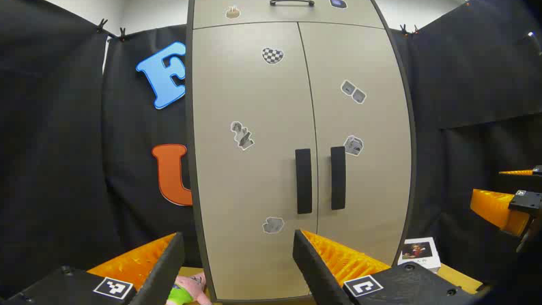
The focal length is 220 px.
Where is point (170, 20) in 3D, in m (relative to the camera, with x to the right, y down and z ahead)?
(-0.684, -1.080, 1.171)

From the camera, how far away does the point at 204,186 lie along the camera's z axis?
0.461 metres

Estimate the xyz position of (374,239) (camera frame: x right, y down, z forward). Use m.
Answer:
(0.270, 0.253, 0.475)

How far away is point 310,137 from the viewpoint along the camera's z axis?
47.5 centimetres

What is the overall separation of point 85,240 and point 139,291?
0.979 metres

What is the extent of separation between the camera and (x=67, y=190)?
580mm

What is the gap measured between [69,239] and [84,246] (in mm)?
90

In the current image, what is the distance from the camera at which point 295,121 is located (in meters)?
0.472

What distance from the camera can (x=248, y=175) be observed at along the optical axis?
46.8 centimetres

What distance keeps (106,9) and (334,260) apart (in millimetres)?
1989

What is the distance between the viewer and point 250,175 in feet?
1.537

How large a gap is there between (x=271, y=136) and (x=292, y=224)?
0.236 metres

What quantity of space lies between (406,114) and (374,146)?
14.5 cm

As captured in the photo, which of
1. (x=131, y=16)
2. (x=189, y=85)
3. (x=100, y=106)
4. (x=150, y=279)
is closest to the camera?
(x=150, y=279)

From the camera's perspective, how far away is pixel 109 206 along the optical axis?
0.808 m

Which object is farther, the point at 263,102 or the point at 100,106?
the point at 100,106

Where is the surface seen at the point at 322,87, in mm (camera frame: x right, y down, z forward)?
(121, -165, 470)

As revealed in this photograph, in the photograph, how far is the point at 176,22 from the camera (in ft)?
3.821

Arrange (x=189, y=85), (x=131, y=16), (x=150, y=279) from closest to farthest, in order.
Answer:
(x=150, y=279) < (x=189, y=85) < (x=131, y=16)

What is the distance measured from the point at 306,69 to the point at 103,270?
1.711ft

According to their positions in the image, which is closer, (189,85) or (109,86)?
(189,85)

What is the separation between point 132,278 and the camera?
7.4 cm

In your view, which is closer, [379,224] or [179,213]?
[379,224]
